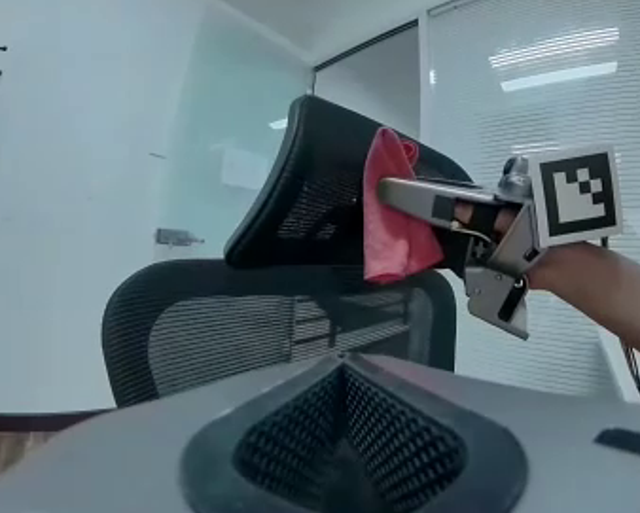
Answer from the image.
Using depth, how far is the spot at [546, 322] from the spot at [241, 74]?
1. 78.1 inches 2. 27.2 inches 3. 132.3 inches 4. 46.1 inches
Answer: 1.
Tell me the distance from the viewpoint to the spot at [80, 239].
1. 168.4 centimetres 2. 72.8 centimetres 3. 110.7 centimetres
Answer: 3.
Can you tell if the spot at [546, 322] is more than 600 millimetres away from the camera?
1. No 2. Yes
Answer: 2.
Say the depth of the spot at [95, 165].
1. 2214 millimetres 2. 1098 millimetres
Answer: 2.
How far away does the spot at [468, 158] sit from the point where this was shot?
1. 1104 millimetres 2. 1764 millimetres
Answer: 1.
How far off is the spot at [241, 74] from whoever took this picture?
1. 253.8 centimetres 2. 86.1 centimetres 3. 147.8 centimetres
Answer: 3.
